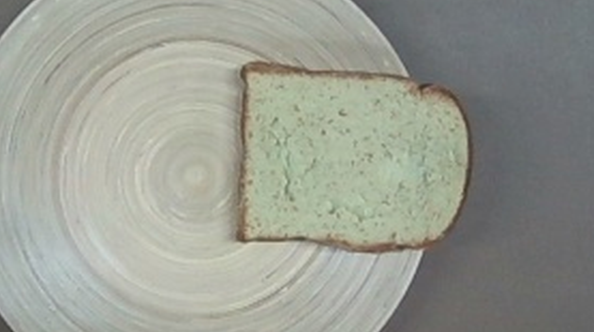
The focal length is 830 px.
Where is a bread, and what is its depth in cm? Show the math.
Location: (352, 155)
Endpoints: (243, 151), (467, 169)
Size in pixels = sqrt((467 - 243)^2 + (169 - 151)^2) = 225 px
Physical size ≈ 13.9 cm
Distance = focal length * physical size / size in pixels = 830 * 13.9 / 225 = 51.3 cm
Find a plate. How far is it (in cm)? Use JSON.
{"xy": [101, 133], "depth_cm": 54.8}
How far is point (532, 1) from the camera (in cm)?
54.9
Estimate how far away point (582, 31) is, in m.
0.551
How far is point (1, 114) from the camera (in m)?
0.525
